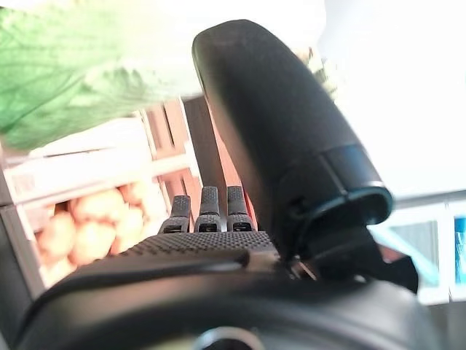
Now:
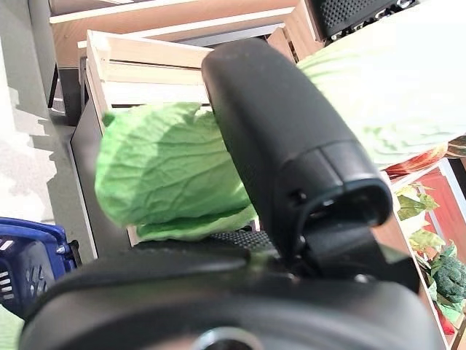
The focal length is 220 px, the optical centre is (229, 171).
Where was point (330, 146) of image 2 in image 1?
moved
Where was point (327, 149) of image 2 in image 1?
moved
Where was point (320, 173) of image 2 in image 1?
moved
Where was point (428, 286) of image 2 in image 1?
hidden
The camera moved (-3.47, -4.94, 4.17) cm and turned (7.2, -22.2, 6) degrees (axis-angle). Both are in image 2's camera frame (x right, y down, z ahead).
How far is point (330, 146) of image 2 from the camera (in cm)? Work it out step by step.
In image 1: it moved, so can't triangulate
Depth by eye ≈ 5.5 cm
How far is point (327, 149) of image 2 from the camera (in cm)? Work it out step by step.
In image 1: it moved, so can't triangulate
Depth by eye ≈ 5.4 cm
